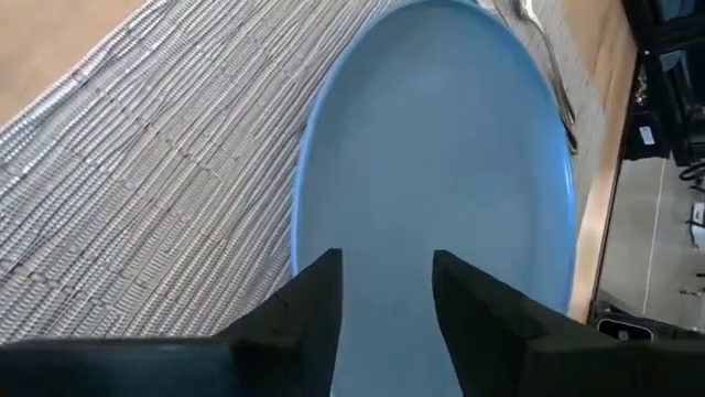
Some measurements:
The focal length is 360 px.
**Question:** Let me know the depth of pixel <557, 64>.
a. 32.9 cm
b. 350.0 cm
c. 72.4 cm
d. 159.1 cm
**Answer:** a

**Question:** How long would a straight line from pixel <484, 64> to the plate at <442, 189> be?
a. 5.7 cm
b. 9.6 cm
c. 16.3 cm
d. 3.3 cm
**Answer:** b

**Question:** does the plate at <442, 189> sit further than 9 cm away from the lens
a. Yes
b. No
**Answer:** a

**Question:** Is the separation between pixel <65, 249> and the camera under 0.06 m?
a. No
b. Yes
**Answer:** a

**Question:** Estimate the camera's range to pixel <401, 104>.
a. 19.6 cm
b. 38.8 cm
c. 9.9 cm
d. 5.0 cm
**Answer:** a

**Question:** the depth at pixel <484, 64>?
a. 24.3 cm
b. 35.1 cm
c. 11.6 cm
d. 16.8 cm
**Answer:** a

